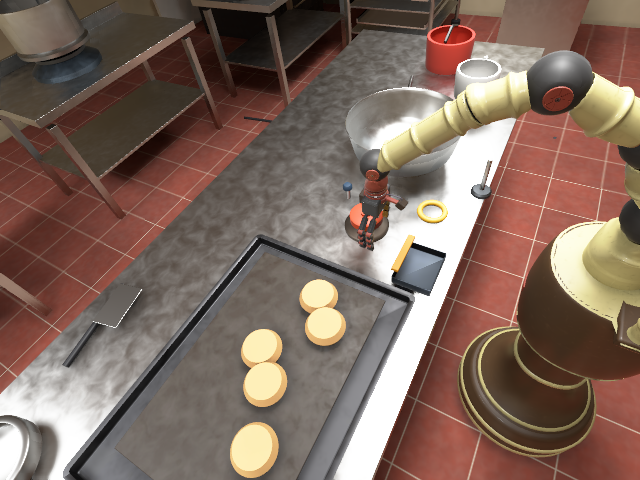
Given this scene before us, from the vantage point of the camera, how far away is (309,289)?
1.05 metres

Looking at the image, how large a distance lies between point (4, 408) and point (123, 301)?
0.40 meters

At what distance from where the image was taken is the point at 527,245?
2.25 metres

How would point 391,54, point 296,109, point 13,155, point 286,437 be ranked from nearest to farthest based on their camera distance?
point 286,437, point 296,109, point 391,54, point 13,155

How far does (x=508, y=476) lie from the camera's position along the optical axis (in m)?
1.55

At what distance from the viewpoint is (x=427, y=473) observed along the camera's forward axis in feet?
5.22

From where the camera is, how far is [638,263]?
0.86m

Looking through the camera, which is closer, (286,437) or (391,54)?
(286,437)

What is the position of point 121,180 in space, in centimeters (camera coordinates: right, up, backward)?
(-166.7, 50.0, -313.1)

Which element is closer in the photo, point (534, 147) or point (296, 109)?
point (296, 109)

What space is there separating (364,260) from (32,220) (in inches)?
117.73

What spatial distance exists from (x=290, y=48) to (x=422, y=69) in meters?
2.01

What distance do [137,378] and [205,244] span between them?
1.554ft

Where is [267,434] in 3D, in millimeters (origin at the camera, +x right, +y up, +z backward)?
(-117, -432, -828)

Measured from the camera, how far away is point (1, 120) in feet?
8.29

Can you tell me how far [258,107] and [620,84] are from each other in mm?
3157

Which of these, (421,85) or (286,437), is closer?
(286,437)

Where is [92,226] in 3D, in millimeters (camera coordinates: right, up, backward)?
(-1718, 102, -2816)

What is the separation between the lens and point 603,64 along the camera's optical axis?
132.12 inches

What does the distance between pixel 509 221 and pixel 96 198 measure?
10.152ft

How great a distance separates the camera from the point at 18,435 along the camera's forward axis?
0.97 metres

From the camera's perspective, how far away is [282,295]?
1096 millimetres

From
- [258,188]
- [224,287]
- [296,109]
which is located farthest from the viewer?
[296,109]
